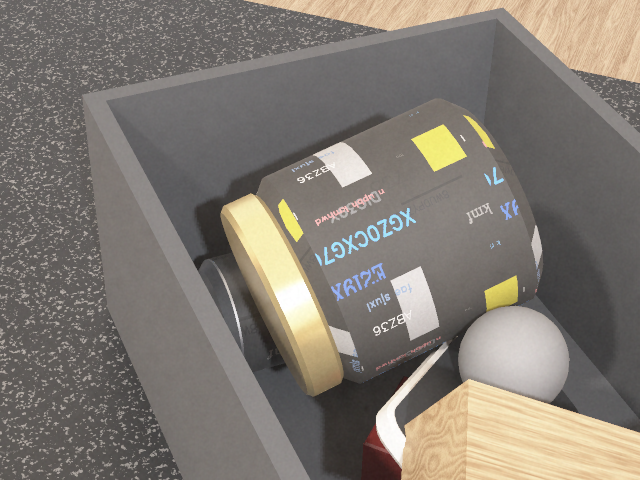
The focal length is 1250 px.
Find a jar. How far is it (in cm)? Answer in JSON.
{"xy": [385, 245], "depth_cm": 43.3}
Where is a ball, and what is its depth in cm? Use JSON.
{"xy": [515, 353], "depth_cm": 43.5}
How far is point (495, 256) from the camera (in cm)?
44.2
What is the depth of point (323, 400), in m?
0.545
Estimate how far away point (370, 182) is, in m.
0.441
